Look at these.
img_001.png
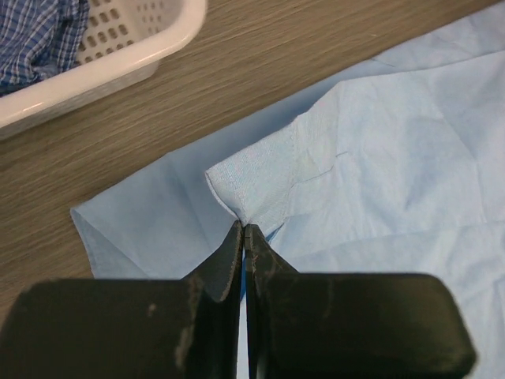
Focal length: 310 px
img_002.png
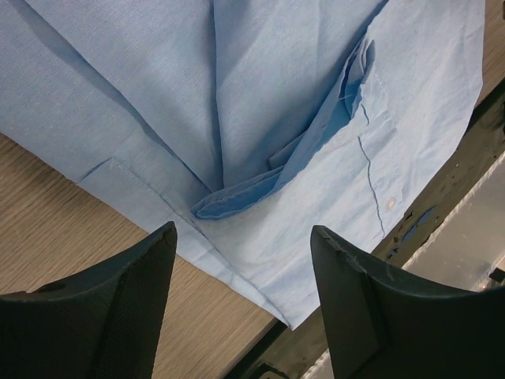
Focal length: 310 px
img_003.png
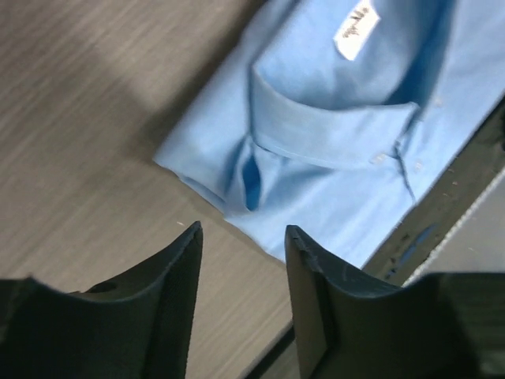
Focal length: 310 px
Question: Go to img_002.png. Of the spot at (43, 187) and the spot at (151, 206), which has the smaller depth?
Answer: The spot at (43, 187)

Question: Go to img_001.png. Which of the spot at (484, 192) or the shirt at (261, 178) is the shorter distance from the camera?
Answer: The shirt at (261, 178)

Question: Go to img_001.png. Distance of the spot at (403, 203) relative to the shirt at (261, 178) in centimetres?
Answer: ~20.0 centimeters

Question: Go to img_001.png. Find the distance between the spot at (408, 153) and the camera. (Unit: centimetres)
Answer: ~29.9 centimeters

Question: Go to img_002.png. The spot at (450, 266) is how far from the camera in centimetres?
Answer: ~50.6 centimeters

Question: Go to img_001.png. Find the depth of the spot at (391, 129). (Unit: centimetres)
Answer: ~29.8 centimeters

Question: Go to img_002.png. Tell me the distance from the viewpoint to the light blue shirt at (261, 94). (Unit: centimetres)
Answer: ~16.3 centimeters

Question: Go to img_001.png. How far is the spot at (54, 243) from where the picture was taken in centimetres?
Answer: ~25.1 centimeters

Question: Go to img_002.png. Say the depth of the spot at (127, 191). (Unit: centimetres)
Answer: ~16.2 centimeters

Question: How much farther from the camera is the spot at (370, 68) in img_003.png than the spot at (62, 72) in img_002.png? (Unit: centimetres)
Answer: 5.8 centimeters

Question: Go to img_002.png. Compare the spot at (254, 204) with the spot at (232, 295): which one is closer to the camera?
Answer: The spot at (254, 204)

